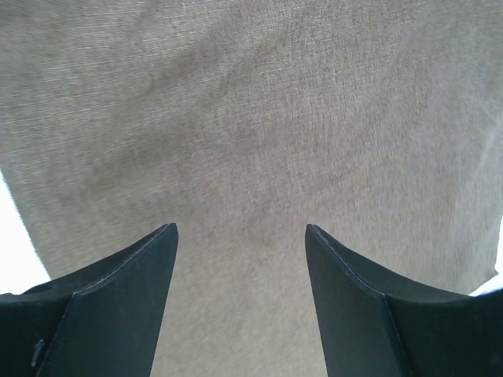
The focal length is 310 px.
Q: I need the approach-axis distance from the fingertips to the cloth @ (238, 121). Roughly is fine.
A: About 4 in, forward only.
